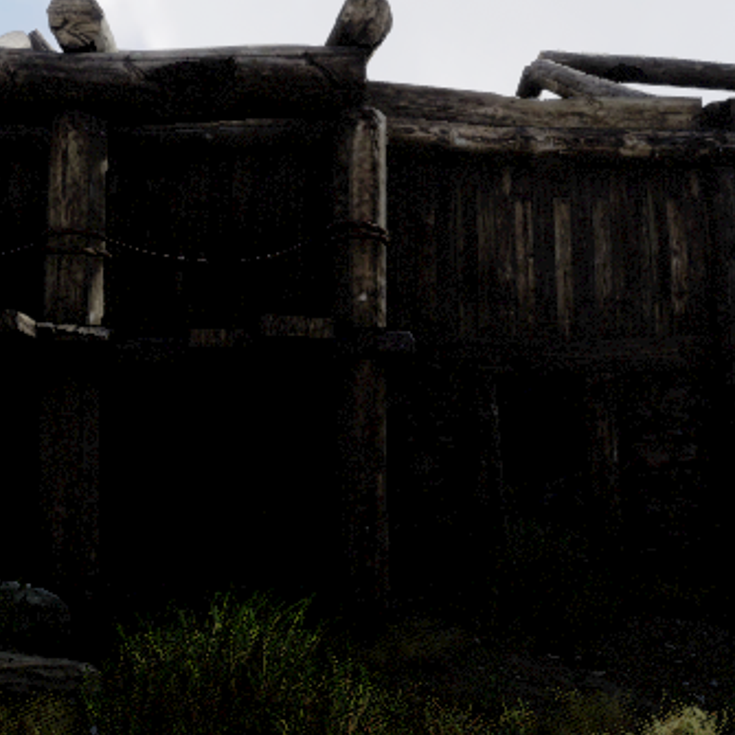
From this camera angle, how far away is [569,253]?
881cm

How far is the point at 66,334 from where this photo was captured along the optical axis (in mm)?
5088

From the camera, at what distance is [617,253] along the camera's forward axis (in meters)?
8.91

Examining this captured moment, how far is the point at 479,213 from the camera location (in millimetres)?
8650

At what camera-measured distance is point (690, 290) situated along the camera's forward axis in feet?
29.5

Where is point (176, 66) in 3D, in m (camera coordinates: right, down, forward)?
(-1.51, -2.26, 5.88)

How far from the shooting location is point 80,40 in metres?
5.86

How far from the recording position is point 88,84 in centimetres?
573

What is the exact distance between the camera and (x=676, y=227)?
9097 mm

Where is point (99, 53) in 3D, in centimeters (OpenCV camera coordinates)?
(-211, -237, 588)

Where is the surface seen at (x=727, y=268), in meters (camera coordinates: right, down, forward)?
(4.25, -1.07, 8.97)

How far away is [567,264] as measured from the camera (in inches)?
346
